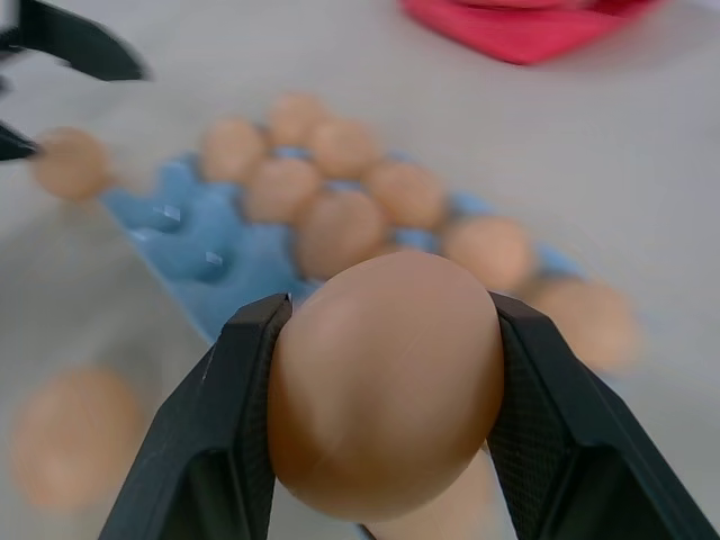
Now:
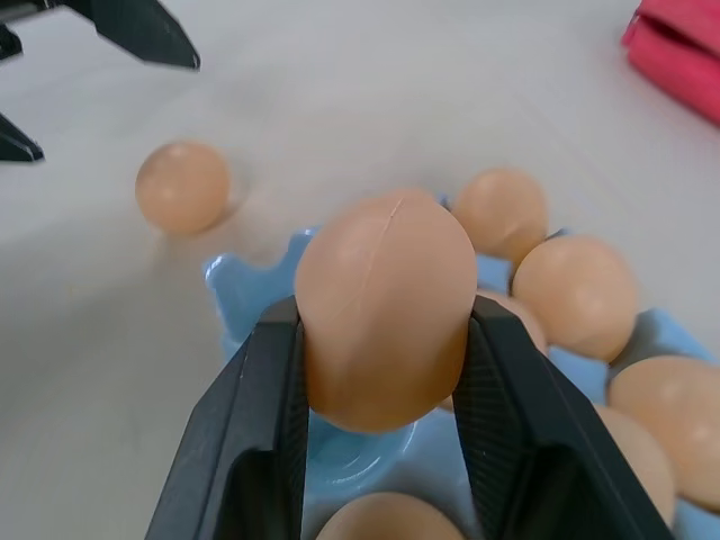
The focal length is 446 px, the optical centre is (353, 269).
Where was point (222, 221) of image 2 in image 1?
[107, 188]
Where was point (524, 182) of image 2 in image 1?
[315, 102]
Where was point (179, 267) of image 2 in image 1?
[82, 225]
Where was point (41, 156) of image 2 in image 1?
out of view
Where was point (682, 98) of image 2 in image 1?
[446, 32]
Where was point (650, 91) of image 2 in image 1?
[425, 32]
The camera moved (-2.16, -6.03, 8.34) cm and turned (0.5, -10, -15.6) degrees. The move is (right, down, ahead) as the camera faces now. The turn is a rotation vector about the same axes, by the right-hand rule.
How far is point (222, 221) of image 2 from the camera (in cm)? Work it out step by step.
In image 1: (107, 188)
Lens distortion: small
Corrected for the turn = (107, 188) rotated by (-0.5, 10, 15.6) degrees = (227, 149)
Shift in y = 149 - 221 = -72 px
Pixels from centre = 149 - 269 = -120 px
Depth = (focal length * move down - pixels from centre * move ahead) / shift = (446 * (-6.03) - (-120) * 8.34) / (-72) = (-2689.38 - (-1000.8)) / (-72) = -1688.58 / (-72) = 23.5 cm
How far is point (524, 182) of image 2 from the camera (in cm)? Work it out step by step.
In image 1: (315, 102)
Lens distortion: small
Corrected for the turn = (315, 102) rotated by (-0.5, 10, 15.6) degrees = (438, 111)
Shift in x = 438 - 524 = -86 px
Pixels from centre = 438 - 353 = 85 px
Depth = (focal length * move right - pixels from centre * move ahead) / shift = (446 * (-2.16) - 85 * 8.34) / (-86) = (-963.36 - 708.9) / (-86) = -1672.26 / (-86) = 19.4 cm
